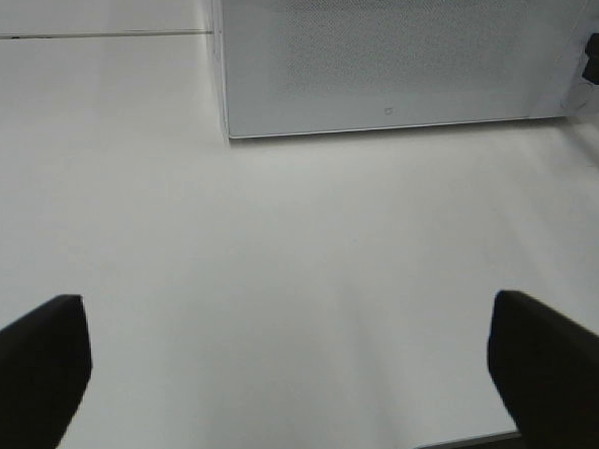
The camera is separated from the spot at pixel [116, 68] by 24.2 inches.
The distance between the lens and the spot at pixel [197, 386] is 14.6 inches.
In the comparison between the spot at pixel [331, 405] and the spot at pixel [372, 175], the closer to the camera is the spot at pixel [331, 405].
